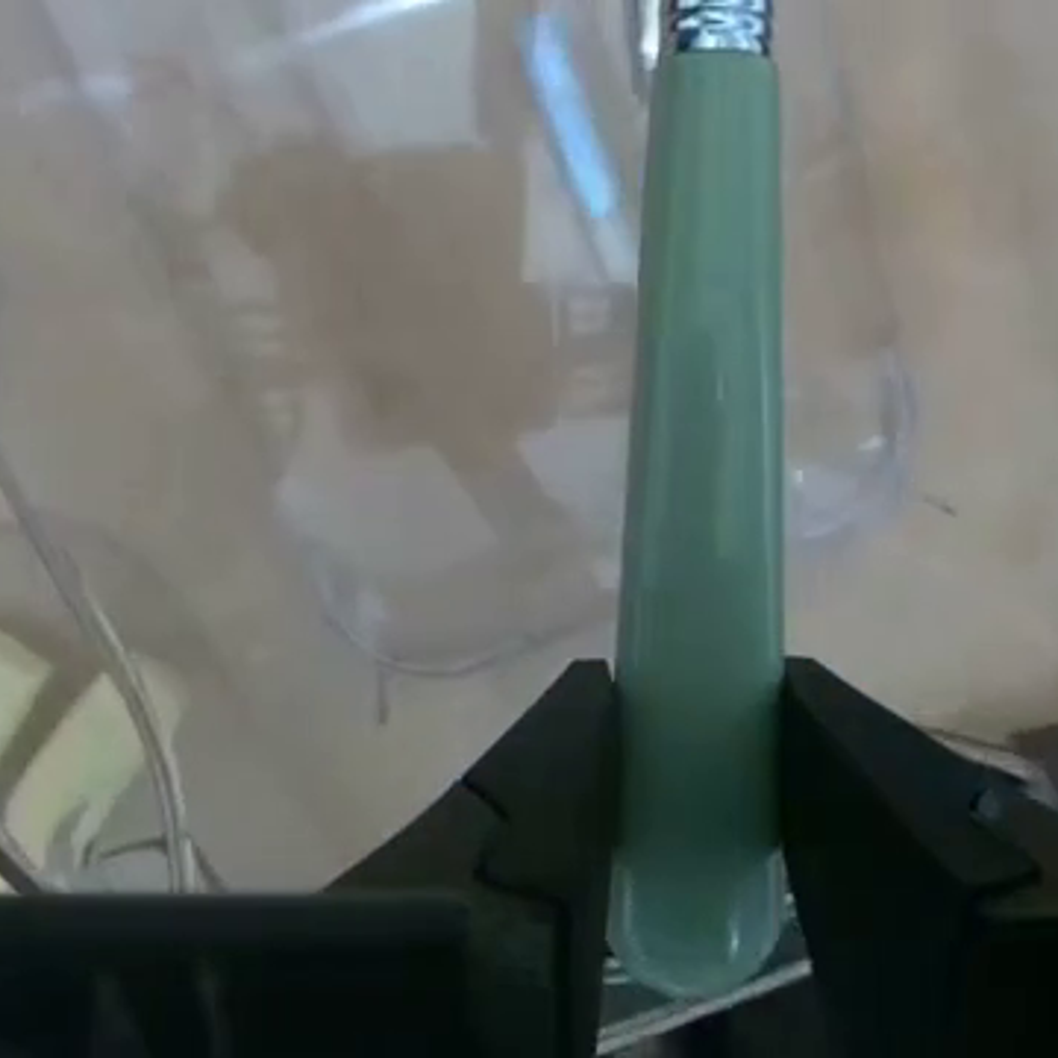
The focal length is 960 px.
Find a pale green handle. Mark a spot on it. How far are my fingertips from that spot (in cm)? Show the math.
Where the fingertips would meet: pixel (692, 693), depth ≈ 10.9 cm
Pale green handle: pixel (697, 615), depth ≈ 9.8 cm
Ahead = object depth − fingertip depth = 9.8 − 10.9 = -1.1 cm
Right of the fingertips ≈ 0.0 cm
Down from the fingertips ≈ -1.0 cm
Distance = √(ahead² + right² + down²) = √((-1.1)² + 0.0² + (-1.0)²) = 1.5 cm
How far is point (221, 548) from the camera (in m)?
0.206
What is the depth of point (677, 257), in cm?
10.1
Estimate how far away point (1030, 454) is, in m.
0.239
